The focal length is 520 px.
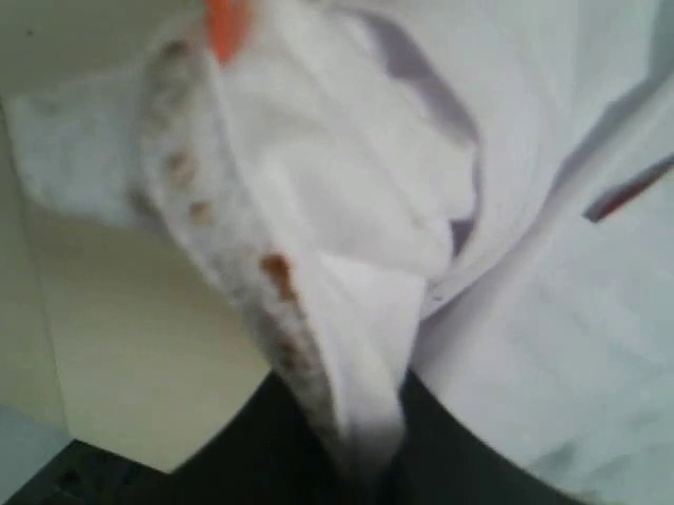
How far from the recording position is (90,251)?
1.064ft

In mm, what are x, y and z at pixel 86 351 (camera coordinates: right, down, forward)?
(-172, 85, 363)

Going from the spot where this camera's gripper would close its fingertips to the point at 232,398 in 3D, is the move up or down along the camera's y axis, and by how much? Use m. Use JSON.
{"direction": "down", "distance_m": 0.074}

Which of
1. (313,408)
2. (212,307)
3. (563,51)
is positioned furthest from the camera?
(212,307)

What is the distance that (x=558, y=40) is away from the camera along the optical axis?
193 mm

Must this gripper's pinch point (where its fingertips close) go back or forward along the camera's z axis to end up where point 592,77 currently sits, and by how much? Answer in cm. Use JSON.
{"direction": "forward", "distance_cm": 7.7}

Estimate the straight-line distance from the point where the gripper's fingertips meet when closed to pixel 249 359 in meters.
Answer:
0.200

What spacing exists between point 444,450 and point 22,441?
1.592 feet

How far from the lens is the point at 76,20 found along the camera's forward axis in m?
0.264

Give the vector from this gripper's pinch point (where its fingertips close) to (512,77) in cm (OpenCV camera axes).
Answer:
(6.5, -8.9, 7.6)

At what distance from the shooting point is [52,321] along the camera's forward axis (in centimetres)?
36.4

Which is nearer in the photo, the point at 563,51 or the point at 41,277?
the point at 563,51

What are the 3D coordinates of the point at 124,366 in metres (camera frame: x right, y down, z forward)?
(-0.142, 0.093, 0.354)

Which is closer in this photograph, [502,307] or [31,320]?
[502,307]

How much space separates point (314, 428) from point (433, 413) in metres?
0.019

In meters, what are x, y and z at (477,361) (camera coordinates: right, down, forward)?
(0.069, 0.064, 0.252)

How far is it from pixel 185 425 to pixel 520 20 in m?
0.313

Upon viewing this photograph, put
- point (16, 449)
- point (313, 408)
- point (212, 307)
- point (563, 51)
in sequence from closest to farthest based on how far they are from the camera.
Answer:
point (313, 408) → point (563, 51) → point (212, 307) → point (16, 449)

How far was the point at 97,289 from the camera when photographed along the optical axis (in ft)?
1.099

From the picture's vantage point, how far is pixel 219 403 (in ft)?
1.090

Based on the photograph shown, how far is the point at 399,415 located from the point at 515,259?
16.6 cm

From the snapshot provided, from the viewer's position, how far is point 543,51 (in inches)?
7.68

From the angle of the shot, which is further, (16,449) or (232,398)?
(16,449)

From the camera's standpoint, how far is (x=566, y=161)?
0.211 metres

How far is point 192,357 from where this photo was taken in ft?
1.066

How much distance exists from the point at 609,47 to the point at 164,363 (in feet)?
0.978

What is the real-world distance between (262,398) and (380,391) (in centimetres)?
2.0
